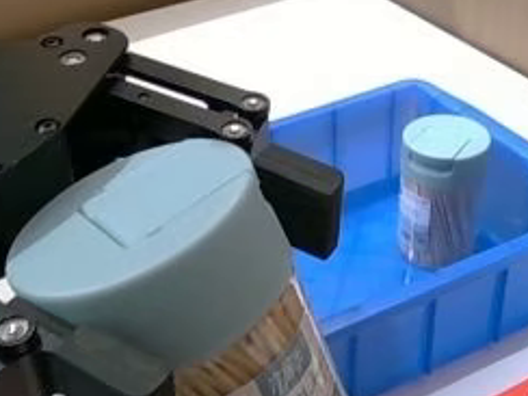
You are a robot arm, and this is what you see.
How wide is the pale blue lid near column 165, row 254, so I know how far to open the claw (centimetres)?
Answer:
Around 4.3 centimetres across.
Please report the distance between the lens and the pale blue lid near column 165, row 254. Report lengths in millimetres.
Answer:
The camera is 139 millimetres from the pale blue lid near column 165, row 254.
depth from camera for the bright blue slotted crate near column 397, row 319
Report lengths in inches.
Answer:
Its depth is about 16.1 inches.
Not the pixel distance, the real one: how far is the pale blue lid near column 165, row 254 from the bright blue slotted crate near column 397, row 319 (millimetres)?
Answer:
Just about 288 millimetres.
